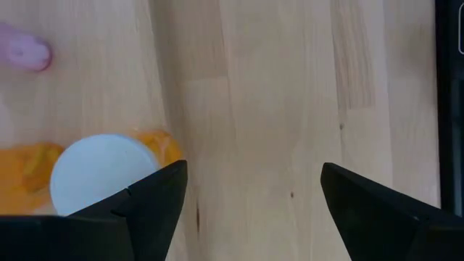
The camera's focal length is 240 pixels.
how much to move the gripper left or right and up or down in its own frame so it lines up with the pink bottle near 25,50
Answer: It's 14.2 centimeters to the left and 5.4 centimeters up.
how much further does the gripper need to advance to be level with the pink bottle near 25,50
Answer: Looks like 5.8 centimeters.
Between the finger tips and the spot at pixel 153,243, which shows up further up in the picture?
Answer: The finger tips are further up in the picture.
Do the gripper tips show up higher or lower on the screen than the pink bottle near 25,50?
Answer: The gripper tips are lower in the photo.
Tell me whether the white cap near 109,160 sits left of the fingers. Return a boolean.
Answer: true
